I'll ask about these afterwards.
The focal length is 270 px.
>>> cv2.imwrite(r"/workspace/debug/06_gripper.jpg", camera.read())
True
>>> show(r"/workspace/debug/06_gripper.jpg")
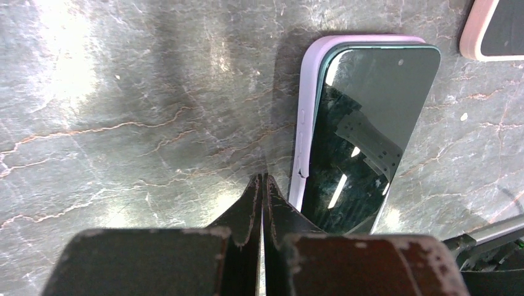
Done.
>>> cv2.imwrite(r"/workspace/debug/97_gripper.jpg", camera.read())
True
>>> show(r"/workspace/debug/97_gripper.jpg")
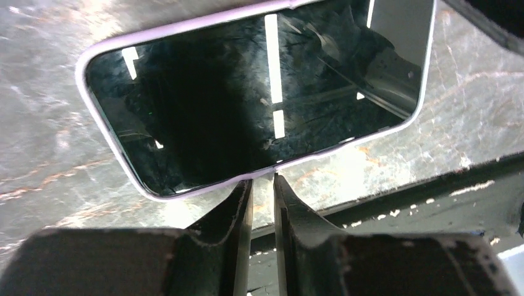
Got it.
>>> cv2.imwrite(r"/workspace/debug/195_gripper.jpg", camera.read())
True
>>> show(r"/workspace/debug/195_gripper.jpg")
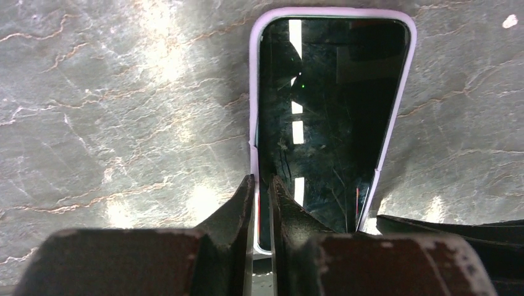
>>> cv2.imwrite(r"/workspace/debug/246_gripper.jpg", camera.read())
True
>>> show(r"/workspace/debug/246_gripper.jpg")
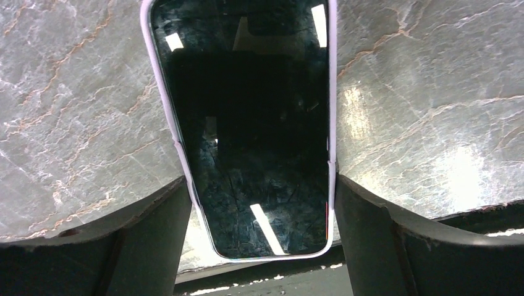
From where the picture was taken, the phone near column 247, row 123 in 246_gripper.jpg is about 0.125 m away.
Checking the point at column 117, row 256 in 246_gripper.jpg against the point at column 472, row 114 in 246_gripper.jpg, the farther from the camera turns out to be the point at column 472, row 114 in 246_gripper.jpg.
